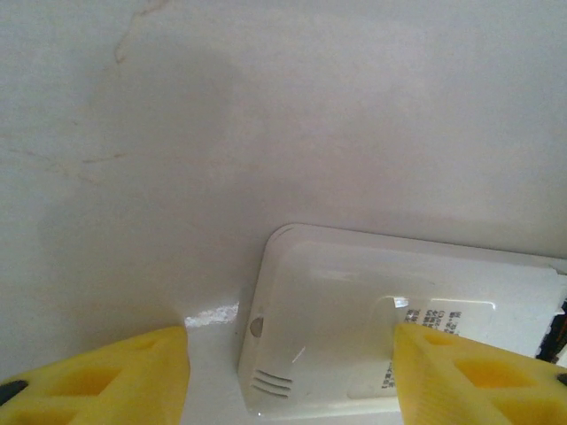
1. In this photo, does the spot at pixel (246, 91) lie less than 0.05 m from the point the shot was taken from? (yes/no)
no
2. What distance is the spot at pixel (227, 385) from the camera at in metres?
approximately 0.10 m
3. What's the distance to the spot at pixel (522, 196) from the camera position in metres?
approximately 0.11 m
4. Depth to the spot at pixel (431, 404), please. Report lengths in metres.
approximately 0.07 m
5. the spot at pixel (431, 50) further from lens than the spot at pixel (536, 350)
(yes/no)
no
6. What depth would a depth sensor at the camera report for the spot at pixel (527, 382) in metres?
approximately 0.06 m
